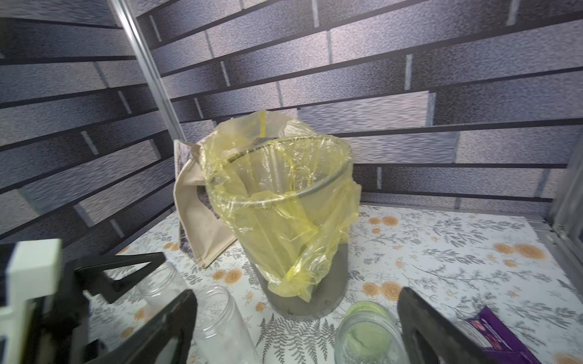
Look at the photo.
quick q: the ribbed jar at [366, 338] farther from cam than the purple packet at [498, 334]? Return a boolean. False
Which object has the greater depth, the spot at [282, 76] or the spot at [339, 234]? Tell me briefly. The spot at [282, 76], by depth.
How far from the camera would you say the spot at [344, 42] is, in millimetres? Tell me briefly. Estimated at 519 millimetres.
How far from the camera would you say the spot at [317, 301] is, in millimetres? Tell me briefly. Maybe 362 millimetres.
How far back from the lens is the spot at [424, 133], in millimetres? Tell me briefly. Depth: 543 millimetres.
Can you see whether the spot at [512, 148] or the spot at [110, 52] is farther from the camera? Tell me briefly. Looks like the spot at [110, 52].
